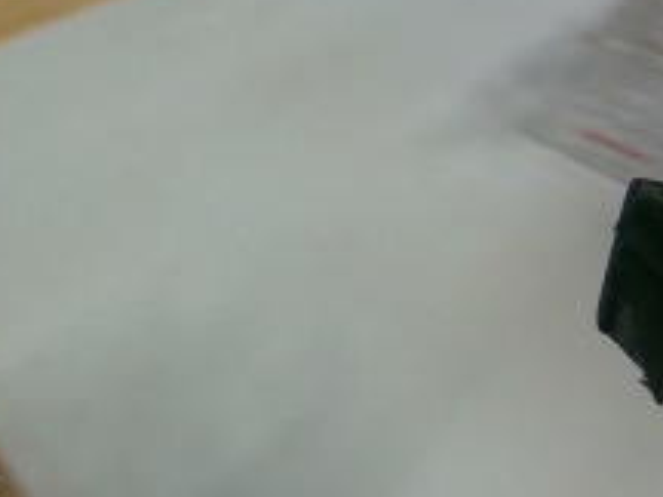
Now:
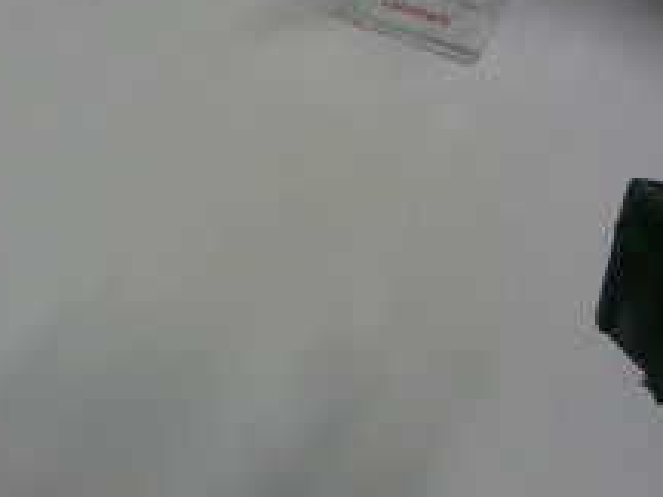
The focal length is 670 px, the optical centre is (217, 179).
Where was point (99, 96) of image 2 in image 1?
[311, 197]
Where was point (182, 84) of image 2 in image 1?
[386, 193]
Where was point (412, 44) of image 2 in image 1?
[605, 176]
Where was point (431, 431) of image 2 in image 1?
out of view
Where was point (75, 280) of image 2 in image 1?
[303, 385]
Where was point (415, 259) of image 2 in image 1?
[619, 410]
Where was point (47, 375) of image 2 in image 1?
[285, 478]
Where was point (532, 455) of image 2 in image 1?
out of view
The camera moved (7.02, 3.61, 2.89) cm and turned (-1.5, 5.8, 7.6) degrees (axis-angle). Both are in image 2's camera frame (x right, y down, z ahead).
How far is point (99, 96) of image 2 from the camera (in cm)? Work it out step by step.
Match in image 1: (311, 197)
Lens distortion: small
With the camera's turn undone = (311, 197) rotated by (1.5, -5.8, -7.6) degrees = (243, 171)
Shift in x = 243 - 99 = 144 px
Pixels from centre = 243 - 217 = 26 px
Depth = (focal length * move right - pixels from centre * move ahead) / shift = (670 * 7.02 - 26 * 2.89) / 144 = (4703.4 - 75.14) / 144 = 4628.26 / 144 = 32.1 cm
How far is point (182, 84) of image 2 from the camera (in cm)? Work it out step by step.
Match in image 1: (386, 193)
Lens distortion: small
With the camera's turn undone = (386, 193) rotated by (1.5, -5.8, -7.6) degrees = (315, 158)
Shift in x = 315 - 182 = 133 px
Pixels from centre = 315 - 217 = 98 px
Depth = (focal length * move right - pixels from centre * move ahead) / shift = (670 * 7.02 - 98 * 2.89) / 133 = (4703.4 - 283.22) / 133 = 4420.18 / 133 = 33.2 cm
